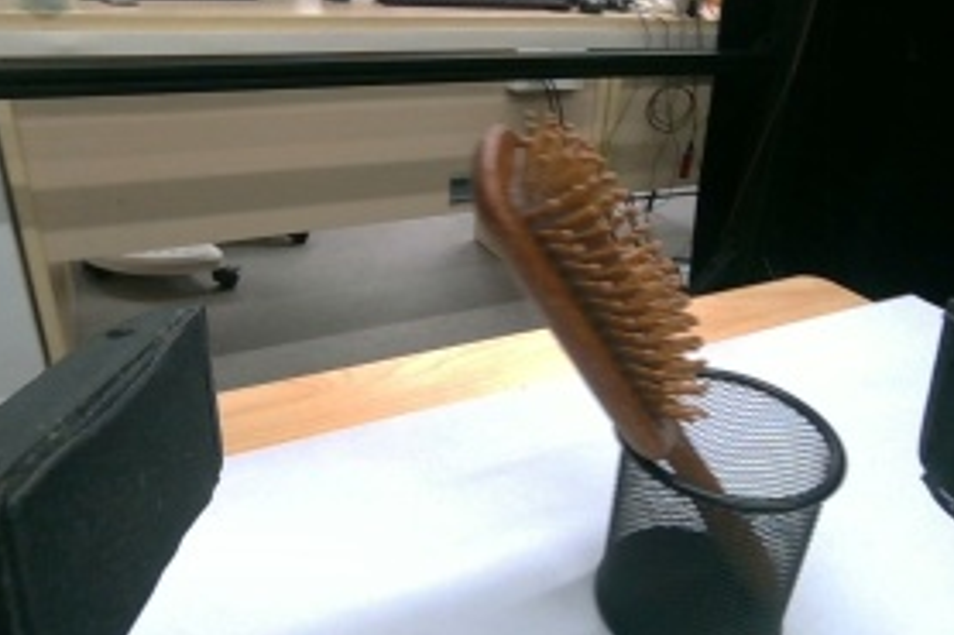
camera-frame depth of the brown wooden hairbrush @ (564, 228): 23.2 cm.
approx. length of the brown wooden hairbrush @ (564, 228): 12.0 cm.
